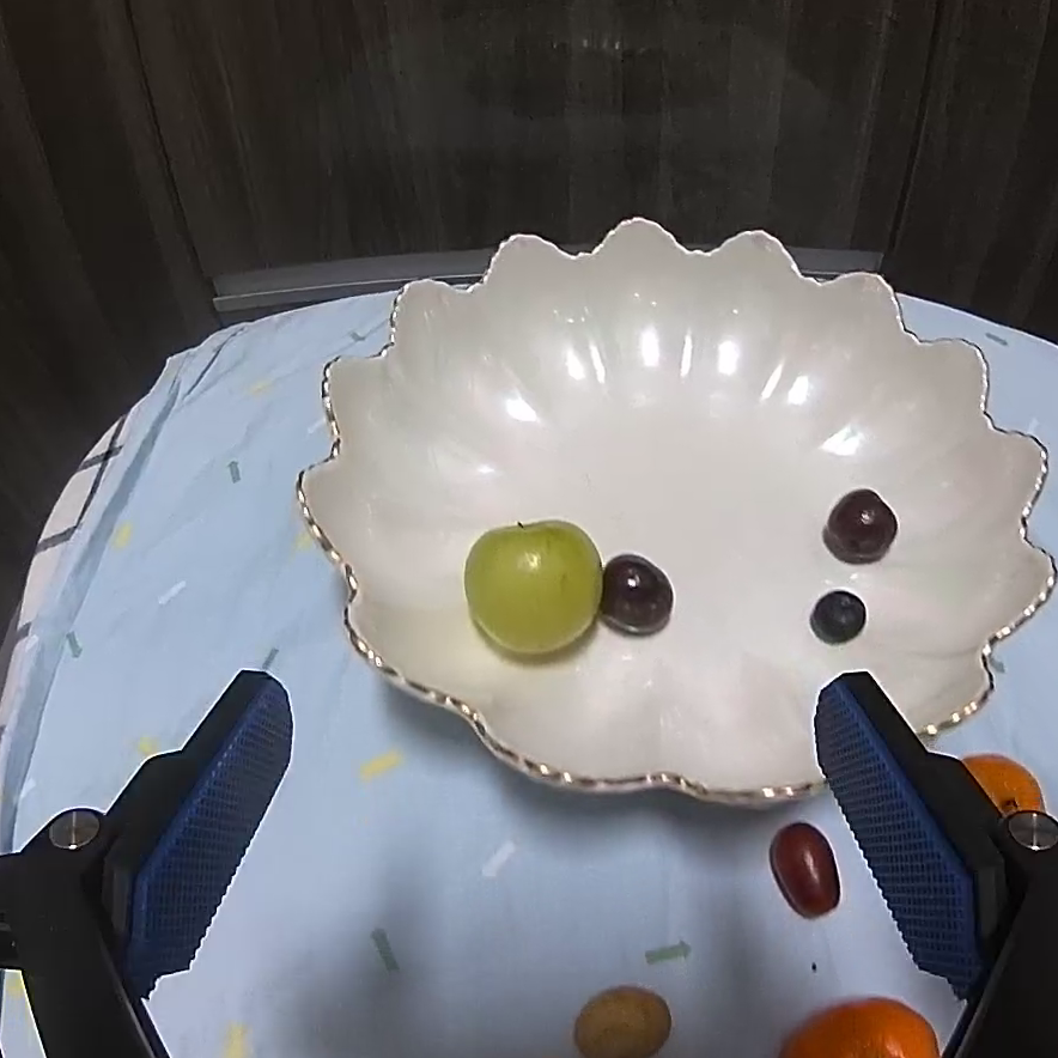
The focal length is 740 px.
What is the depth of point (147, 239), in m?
0.528
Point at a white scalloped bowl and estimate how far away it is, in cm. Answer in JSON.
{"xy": [683, 405], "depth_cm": 35.2}
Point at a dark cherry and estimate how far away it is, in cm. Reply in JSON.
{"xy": [863, 523], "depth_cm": 27.8}
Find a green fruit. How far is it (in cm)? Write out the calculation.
Pixel: (531, 583)
Edges: (466, 597), (601, 581)
Size in pixels = √((601 - 466)² + (597 - 581)²) = 136 px
Physical size ≈ 4.6 cm
Distance = focal length · physical size / size in pixels = 740 · 4.6 / 136 = 25.0 cm
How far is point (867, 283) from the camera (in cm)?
32.2
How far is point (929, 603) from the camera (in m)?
0.256
